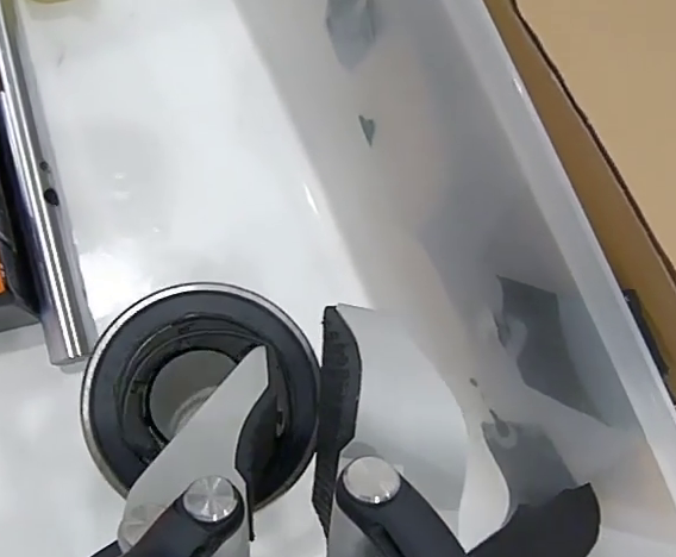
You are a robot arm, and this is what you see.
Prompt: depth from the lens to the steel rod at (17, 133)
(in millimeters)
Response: 179 mm

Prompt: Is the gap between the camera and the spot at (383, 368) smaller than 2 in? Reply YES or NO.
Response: NO

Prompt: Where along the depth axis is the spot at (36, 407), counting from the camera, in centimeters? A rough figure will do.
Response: 17 cm

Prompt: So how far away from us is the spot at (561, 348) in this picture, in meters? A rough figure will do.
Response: 0.13 m

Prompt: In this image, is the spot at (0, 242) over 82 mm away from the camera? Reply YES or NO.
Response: YES

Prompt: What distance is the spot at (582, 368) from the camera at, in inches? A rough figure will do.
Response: 5 in

